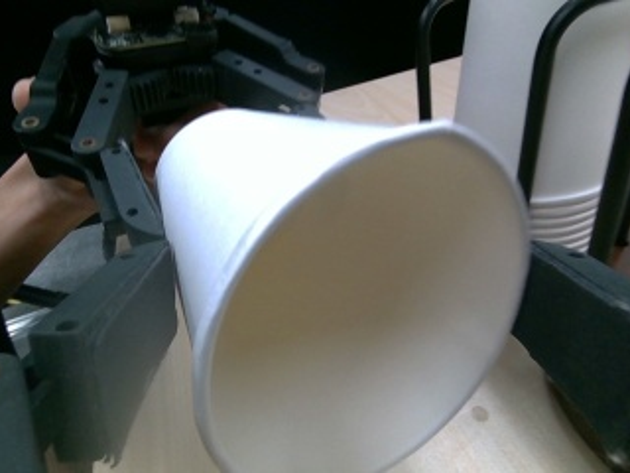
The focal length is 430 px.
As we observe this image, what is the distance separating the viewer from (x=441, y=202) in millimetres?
69

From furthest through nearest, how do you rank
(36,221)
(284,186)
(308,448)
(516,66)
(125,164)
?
(36,221) → (516,66) → (125,164) → (308,448) → (284,186)

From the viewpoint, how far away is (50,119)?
12.5 cm

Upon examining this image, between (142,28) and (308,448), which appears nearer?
(308,448)

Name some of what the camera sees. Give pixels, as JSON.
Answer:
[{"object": "cup", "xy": [343, 296]}]

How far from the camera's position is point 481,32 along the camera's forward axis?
0.17m

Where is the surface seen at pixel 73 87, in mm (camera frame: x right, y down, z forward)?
(-87, -54, 151)

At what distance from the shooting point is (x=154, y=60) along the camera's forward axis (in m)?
0.17

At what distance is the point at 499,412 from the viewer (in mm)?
164

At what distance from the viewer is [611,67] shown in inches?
6.01

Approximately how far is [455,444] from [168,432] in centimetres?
11.5

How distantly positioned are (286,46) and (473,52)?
76 millimetres

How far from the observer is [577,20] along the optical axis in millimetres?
143

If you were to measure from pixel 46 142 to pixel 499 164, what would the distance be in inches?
4.89

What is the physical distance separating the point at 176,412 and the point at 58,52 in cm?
15.2

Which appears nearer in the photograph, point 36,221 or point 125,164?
point 125,164

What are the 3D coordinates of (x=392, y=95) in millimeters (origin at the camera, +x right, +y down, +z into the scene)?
(83, -151, 460)

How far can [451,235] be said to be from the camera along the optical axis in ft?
0.24
